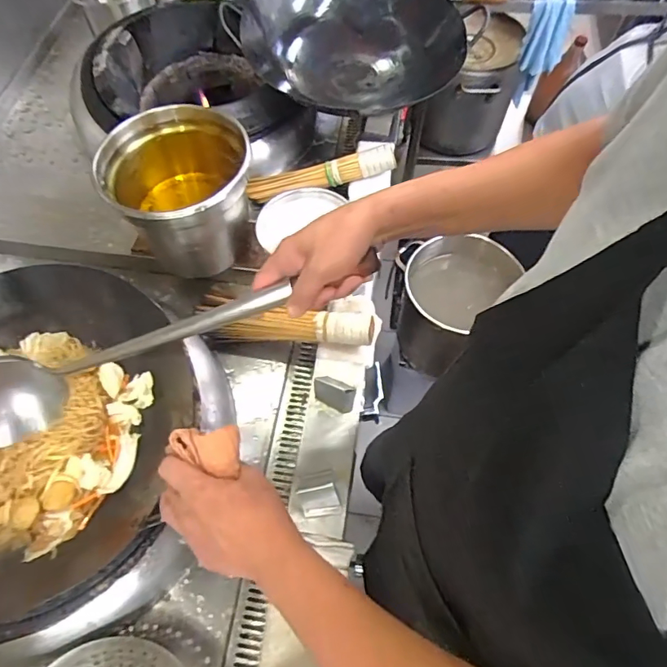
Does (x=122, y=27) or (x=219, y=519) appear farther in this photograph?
(x=122, y=27)

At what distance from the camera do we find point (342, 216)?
43.6 centimetres

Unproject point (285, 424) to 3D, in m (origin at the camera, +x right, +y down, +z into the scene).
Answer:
(-0.079, 0.148, 0.792)

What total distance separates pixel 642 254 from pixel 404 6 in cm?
100.7

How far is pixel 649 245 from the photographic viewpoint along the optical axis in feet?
0.680

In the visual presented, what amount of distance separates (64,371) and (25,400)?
0.262 ft

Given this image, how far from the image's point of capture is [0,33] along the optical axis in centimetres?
107.3

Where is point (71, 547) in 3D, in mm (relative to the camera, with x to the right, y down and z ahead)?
(-305, 248, 556)

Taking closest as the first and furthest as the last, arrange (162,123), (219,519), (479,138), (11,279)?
(219,519) → (11,279) → (162,123) → (479,138)

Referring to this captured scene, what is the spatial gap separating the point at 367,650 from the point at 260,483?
17.4 centimetres

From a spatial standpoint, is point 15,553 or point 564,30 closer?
point 15,553

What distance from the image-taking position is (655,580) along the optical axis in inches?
7.10

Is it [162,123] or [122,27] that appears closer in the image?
[162,123]

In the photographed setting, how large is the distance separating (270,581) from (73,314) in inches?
19.69

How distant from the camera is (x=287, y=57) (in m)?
0.936

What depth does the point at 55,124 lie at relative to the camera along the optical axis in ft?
3.510

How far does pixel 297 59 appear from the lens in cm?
93.4

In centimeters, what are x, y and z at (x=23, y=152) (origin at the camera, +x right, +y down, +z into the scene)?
(-70.0, -40.9, 104.7)

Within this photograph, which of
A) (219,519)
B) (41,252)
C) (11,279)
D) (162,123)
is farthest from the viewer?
(41,252)

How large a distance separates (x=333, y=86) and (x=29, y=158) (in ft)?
2.288

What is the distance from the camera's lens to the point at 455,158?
5.423 ft

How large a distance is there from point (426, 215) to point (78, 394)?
1.678 ft

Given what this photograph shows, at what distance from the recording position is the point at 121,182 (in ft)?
2.435
